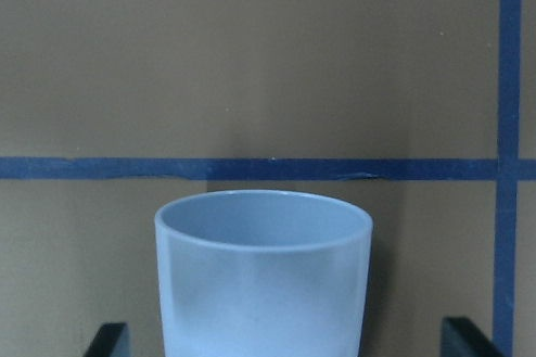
What's the left-right, up-down, front-back correction to get the jaws on the cup in centimetres? Round it. Leave out the unit. Count right and up and forward as positive. Answer: [-1, 2, 0]
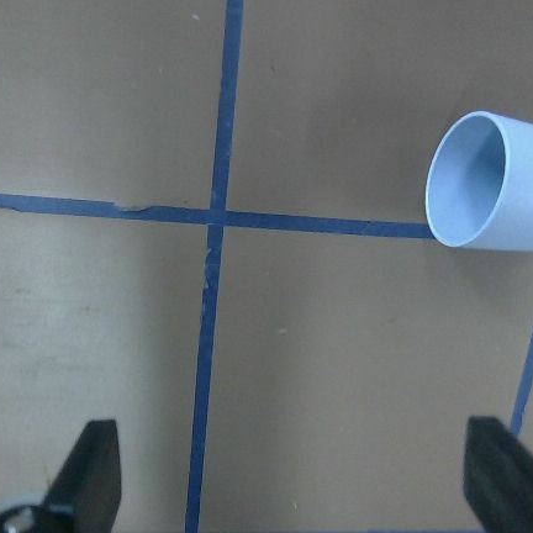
What's the left-right, up-down, front-back correction to get the jaws on the cup in centimetres? Round it. Leave out the unit. Use signs: + is right and up and forward. Answer: [12, 6, 16]
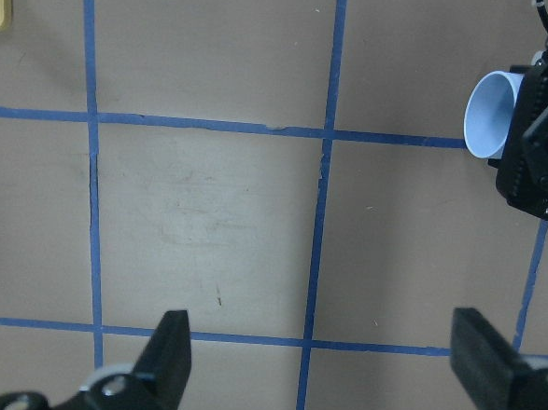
What's the left-right, up-down, front-back correction to get the jaws on the cup in centimetres? Round it. Leave out the unit. Count right and up and forward as positive. Answer: [18, 9, 29]
